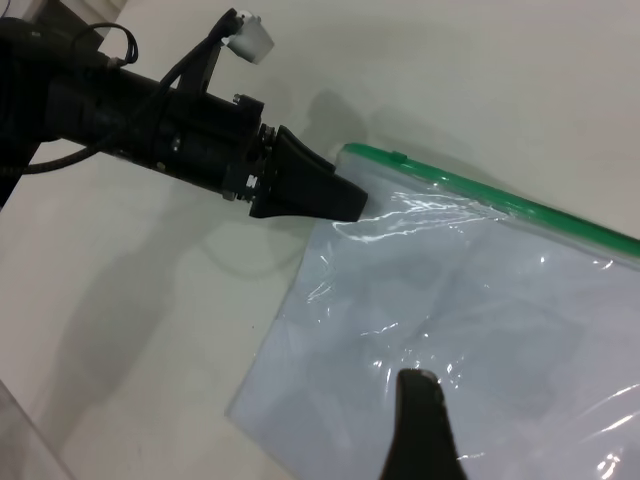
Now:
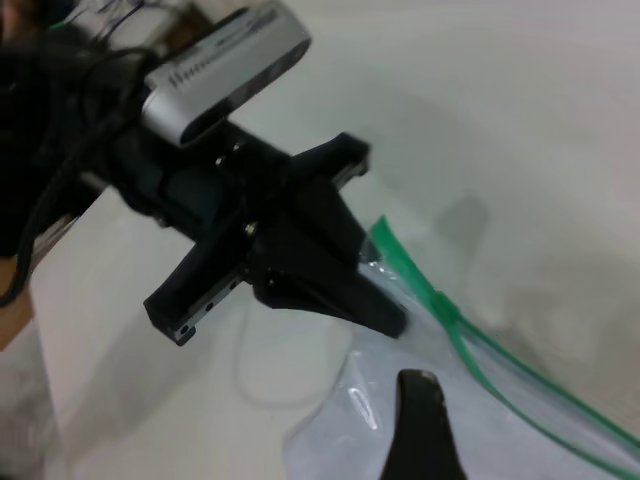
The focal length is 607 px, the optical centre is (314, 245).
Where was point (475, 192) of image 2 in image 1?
[374, 87]
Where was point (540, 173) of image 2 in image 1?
[420, 57]
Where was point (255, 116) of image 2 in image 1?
hidden
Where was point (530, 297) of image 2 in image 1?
[441, 147]
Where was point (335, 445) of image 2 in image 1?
[321, 311]
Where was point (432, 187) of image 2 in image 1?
[337, 95]
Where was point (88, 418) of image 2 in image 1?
[75, 392]
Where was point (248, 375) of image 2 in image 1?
[224, 293]
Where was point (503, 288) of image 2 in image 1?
[418, 148]
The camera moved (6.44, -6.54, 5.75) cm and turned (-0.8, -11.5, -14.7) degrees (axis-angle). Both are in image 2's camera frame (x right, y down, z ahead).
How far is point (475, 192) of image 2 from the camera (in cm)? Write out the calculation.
Same point in image 1: (374, 87)
Lens distortion: small
Corrected for the turn = (374, 87) rotated by (0.8, 11.5, 14.7) degrees = (543, 108)
Parallax in y = 108 - 192 = -84 px
Pixels from centre = 108 - 245 = -137 px
Depth = (focal length * move down - pixels from centre * move ahead) / parallax = (607 * (-6.54) - (-137) * 5.75) / (-84) = (-3969.78 - (-787.75)) / (-84) = -3182.03 / (-84) = 37.9 cm
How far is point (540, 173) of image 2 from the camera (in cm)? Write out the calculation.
Same point in image 1: (420, 57)
Lens distortion: small
Corrected for the turn = (420, 57) rotated by (0.8, 11.5, 14.7) degrees = (601, 87)
Parallax in y = 87 - 173 = -86 px
Pixels from centre = 87 - 245 = -158 px
Depth = (focal length * move down - pixels from centre * move ahead) / parallax = (607 * (-6.54) - (-158) * 5.75) / (-86) = (-3969.78 - (-908.5)) / (-86) = -3061.28 / (-86) = 35.6 cm
